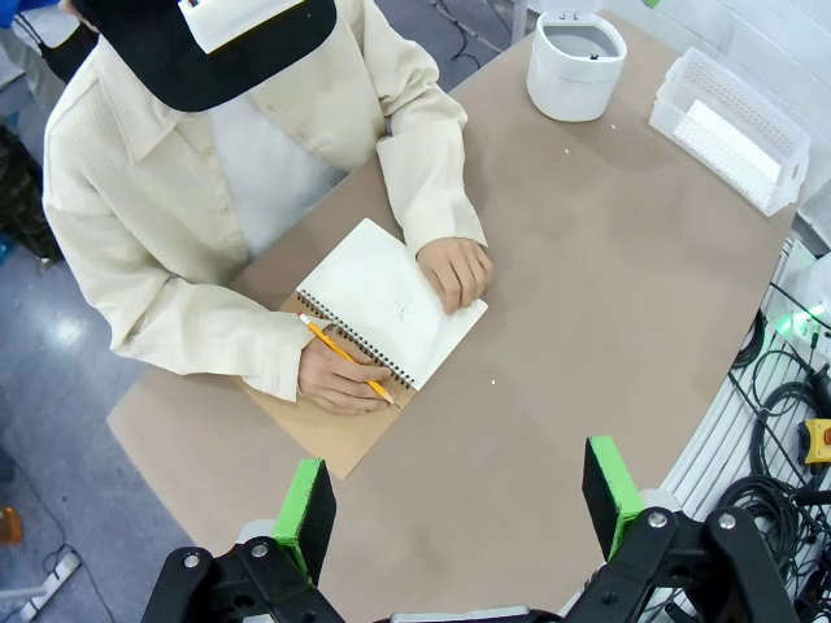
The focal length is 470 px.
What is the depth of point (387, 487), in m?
0.52
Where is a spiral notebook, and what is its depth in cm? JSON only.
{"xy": [382, 310], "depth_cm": 58.8}
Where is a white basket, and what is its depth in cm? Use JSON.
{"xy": [708, 110], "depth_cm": 69.3}
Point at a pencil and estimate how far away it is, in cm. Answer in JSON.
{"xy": [316, 330], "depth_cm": 53.1}
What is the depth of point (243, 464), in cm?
53.2
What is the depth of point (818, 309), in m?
0.62
